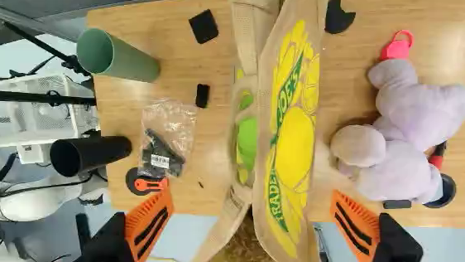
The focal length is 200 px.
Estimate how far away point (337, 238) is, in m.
1.255
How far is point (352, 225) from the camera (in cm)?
10.6
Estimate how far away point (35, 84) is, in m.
0.702
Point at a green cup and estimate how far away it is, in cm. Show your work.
Pixel: (103, 53)
Edge pixels: (109, 75), (125, 43)
Span in the image = √((125 - 109)² + (75 - 43)²) = 36 px
Actual span ≈ 7.4 cm
Depth = focal length × actual span / span in the image = 200 × 7.4 / 36 = 41.1 cm
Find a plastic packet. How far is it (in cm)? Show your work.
Pixel: (169, 119)
Edge pixels: (160, 178), (171, 100)
Span in the image = √((171 - 160)² + (178 - 100)²) = 79 px
Actual span ≈ 22.7 cm
Depth = focal length × actual span / span in the image = 200 × 22.7 / 79 = 57.5 cm
